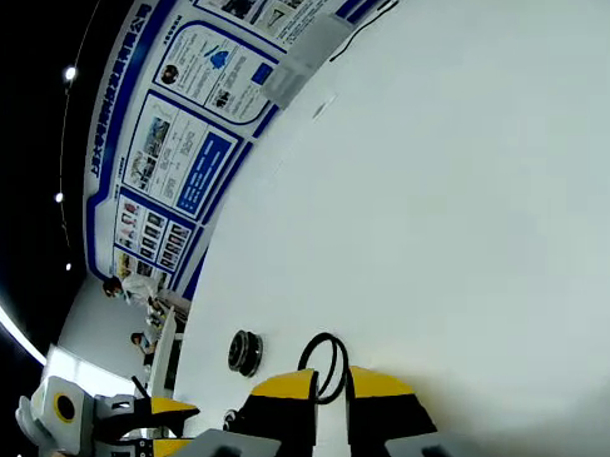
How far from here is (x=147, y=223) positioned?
2844 mm

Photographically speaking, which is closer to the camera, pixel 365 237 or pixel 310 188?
pixel 365 237

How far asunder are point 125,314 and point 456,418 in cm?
461.9

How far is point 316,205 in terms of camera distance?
0.264m

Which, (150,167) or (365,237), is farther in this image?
(150,167)

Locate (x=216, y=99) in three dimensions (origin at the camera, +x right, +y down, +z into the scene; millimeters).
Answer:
(-779, -1104, 1993)

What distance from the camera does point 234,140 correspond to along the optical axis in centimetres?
227.8

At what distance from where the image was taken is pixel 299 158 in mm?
408

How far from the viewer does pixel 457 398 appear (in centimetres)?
7.0

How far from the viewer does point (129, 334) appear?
3219 mm

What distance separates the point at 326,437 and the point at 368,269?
0.333ft

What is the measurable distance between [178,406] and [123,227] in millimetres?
3492

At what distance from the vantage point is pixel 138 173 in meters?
2.397

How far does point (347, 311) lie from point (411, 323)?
4.8 centimetres

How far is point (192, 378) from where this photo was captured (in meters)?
0.417

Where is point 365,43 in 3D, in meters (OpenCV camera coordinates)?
(0.126, -0.435, 0.495)

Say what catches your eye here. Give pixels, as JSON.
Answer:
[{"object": "loose black rubber ring", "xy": [323, 361]}]

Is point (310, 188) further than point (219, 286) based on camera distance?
No
